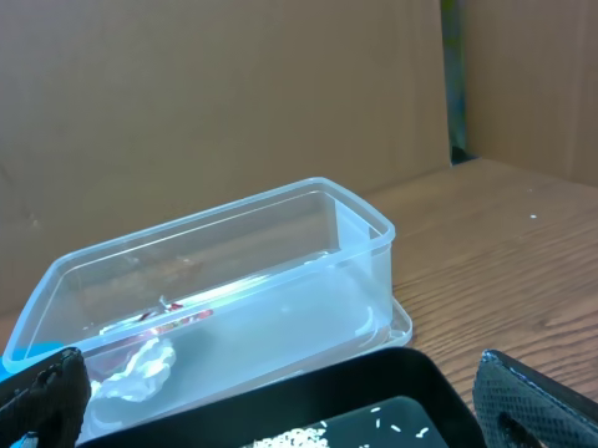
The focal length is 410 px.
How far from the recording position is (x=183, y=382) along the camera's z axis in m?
0.32

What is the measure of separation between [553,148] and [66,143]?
2.208 feet

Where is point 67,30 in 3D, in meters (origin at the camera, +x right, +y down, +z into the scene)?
(-0.282, -0.236, 0.474)

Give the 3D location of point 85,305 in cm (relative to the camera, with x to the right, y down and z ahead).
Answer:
(-23.7, 9.1, 43.5)

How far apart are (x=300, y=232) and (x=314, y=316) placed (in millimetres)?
176

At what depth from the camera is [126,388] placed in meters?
0.30

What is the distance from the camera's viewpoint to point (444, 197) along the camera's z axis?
0.62 meters

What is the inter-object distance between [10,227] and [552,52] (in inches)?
29.88

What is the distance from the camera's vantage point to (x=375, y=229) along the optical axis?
14.28 inches

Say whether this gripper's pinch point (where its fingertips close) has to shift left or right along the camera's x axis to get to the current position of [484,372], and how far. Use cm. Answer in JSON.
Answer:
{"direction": "right", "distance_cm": 4.7}

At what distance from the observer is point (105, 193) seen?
0.55 m

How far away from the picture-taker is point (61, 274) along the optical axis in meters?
0.41

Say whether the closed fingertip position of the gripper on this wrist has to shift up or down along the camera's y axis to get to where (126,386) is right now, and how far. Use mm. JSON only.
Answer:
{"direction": "down", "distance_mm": 88}

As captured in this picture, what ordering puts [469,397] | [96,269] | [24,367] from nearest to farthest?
[24,367]
[469,397]
[96,269]

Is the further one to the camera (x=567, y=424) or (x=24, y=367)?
(x=24, y=367)

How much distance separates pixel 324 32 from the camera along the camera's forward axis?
0.58m

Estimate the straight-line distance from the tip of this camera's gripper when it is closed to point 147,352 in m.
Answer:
0.23

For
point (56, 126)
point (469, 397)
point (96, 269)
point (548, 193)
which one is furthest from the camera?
point (548, 193)

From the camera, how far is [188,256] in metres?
0.47

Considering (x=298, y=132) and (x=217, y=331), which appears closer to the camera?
(x=217, y=331)

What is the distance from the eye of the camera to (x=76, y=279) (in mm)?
424

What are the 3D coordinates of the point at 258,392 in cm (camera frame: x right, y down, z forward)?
(-2.9, 12.1, 28.9)

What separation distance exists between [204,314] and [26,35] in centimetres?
42.3

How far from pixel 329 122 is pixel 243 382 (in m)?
0.42

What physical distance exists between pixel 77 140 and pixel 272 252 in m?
0.30

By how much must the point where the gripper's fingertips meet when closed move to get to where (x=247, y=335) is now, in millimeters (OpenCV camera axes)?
(-36, 54, 223)

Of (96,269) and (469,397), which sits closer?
(469,397)
